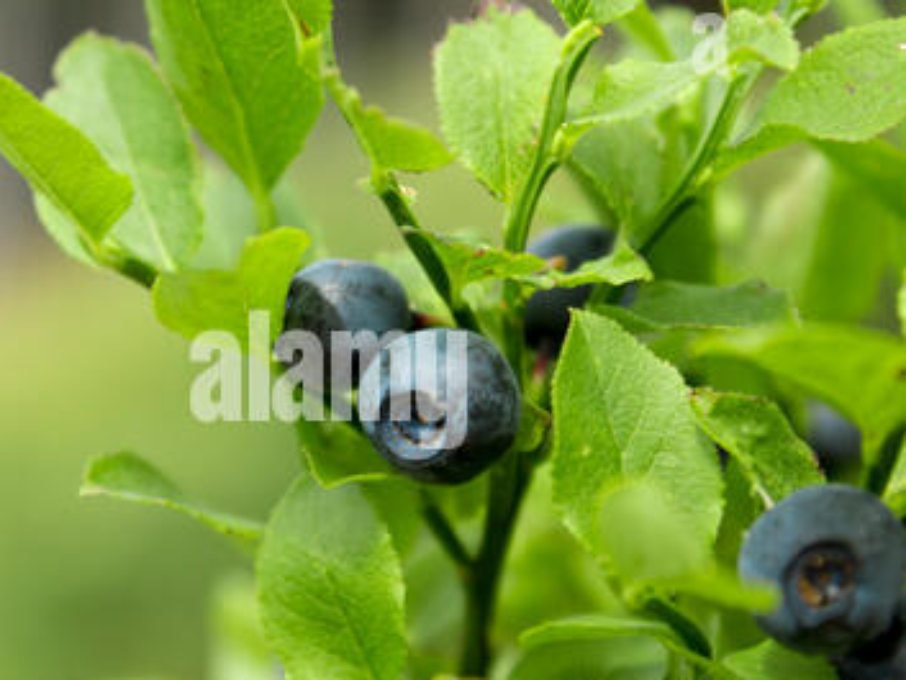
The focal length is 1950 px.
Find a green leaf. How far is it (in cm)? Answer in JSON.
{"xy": [627, 429], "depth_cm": 9.5}
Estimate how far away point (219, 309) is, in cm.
9.7
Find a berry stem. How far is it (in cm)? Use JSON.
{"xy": [550, 134], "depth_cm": 9.9}
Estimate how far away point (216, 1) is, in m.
0.10
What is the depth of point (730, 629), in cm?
10.8
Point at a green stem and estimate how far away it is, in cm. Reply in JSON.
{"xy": [393, 196], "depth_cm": 9.6}
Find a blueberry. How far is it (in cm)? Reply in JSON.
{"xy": [440, 404], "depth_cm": 9.4}
